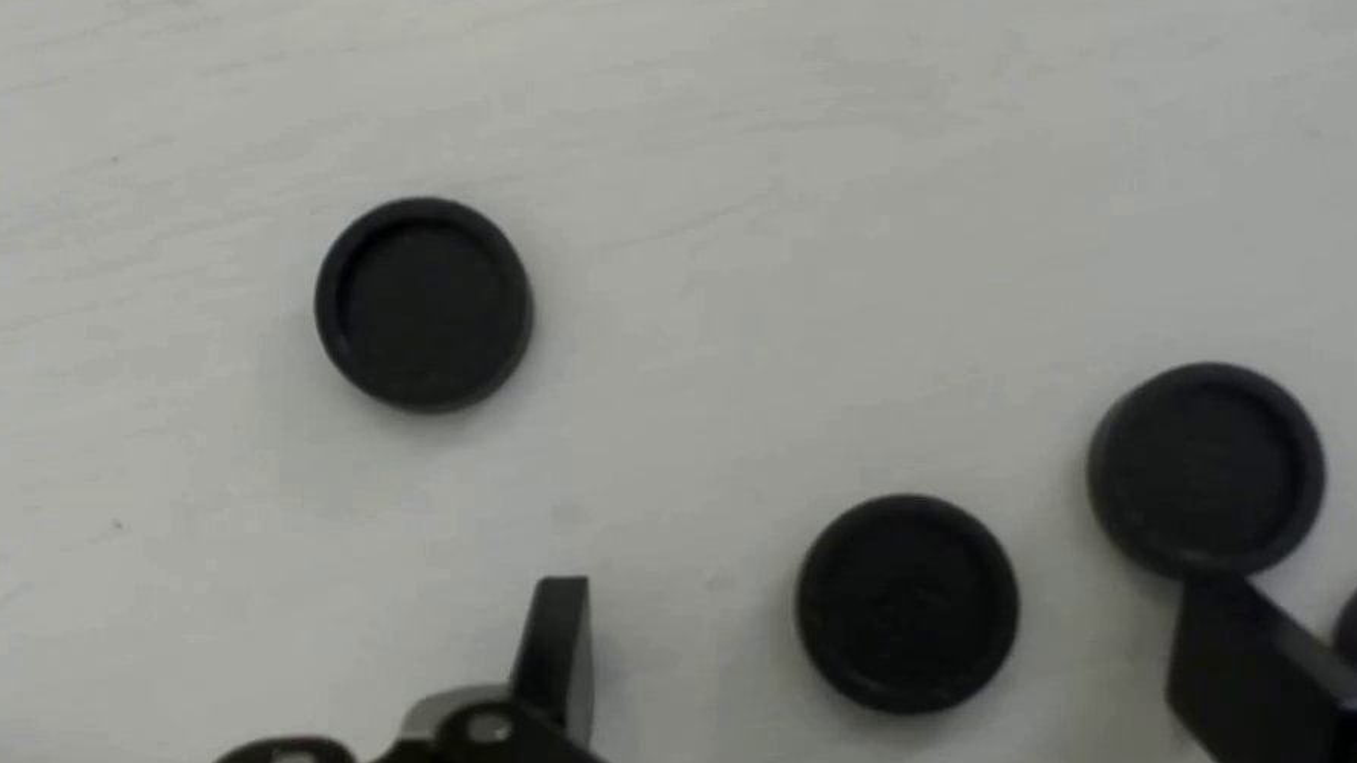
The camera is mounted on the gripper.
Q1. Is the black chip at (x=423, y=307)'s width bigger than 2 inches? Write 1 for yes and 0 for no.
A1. 0

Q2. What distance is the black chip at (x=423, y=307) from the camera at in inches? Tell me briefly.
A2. Roughly 6.4 inches from the viewpoint.

